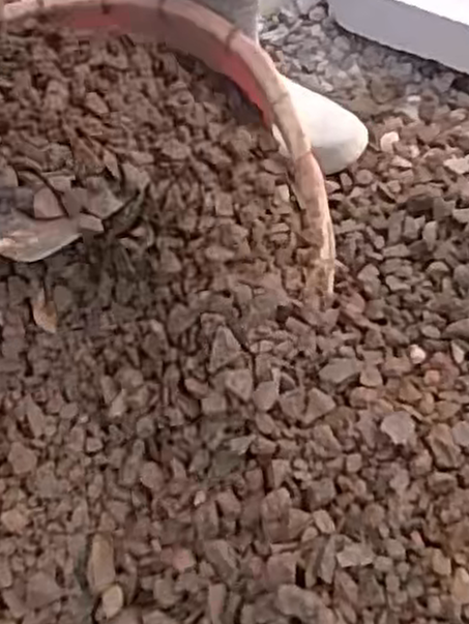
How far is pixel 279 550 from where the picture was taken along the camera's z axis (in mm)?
606

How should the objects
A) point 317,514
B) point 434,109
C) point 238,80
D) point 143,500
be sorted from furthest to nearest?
1. point 434,109
2. point 238,80
3. point 143,500
4. point 317,514

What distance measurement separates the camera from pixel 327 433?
0.64m

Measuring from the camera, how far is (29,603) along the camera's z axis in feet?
2.15

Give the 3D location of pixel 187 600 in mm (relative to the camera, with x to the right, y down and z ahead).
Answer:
(-34, 216, 643)

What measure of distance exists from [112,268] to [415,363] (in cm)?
27.4

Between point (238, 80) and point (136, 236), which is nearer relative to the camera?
point (136, 236)

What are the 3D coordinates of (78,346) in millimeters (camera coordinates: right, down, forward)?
(-137, 28, 723)

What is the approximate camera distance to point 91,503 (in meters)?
0.69

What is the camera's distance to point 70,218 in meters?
0.63

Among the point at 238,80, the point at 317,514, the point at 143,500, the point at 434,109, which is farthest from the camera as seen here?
the point at 434,109

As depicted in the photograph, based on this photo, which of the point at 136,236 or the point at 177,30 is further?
the point at 177,30

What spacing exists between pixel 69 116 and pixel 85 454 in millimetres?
283

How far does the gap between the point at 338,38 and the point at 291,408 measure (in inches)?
20.41

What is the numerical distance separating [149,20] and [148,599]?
0.53 metres

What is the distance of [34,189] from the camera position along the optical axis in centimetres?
62.3

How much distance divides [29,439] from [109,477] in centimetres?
7.5

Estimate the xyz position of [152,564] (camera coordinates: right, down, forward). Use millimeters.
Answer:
(-62, 193, 657)

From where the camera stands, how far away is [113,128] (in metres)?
0.66

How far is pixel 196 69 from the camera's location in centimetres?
79.3

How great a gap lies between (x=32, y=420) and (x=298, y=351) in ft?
0.77

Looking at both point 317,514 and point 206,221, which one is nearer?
point 317,514

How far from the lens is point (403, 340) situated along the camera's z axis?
2.237 ft
